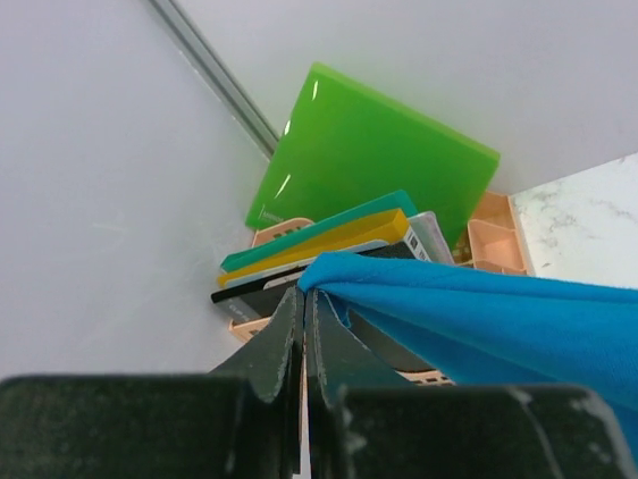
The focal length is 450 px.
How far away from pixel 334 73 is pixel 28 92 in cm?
36.5

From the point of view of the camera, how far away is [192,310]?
1.644 feet

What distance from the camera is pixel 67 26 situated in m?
0.466

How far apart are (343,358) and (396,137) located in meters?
0.589

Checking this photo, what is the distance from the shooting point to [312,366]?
8.1 cm

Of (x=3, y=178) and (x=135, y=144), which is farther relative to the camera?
(x=135, y=144)

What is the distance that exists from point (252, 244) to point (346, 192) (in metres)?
0.156

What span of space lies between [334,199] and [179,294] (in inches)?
10.56

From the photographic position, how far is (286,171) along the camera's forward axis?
632 mm

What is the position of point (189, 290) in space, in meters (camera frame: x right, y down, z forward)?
(-0.149, 0.058, 0.505)

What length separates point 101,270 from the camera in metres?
0.415

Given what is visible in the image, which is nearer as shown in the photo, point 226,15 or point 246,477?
point 246,477

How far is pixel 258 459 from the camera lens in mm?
47

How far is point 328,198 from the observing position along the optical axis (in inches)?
25.64

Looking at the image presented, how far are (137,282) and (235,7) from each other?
0.399m

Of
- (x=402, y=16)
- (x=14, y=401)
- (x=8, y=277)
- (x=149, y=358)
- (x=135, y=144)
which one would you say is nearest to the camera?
(x=14, y=401)

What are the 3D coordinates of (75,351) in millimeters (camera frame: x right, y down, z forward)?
(-206, 95, 370)

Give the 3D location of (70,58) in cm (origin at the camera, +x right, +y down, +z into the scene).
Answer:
(-26.1, -19.0, 45.7)

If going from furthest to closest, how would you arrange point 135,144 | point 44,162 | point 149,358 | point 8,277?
point 135,144 → point 149,358 → point 44,162 → point 8,277

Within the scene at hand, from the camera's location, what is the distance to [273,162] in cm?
62.6

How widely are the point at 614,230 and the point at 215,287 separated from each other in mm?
575

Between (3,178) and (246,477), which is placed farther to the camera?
(3,178)

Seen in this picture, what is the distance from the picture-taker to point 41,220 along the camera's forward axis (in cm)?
37.9
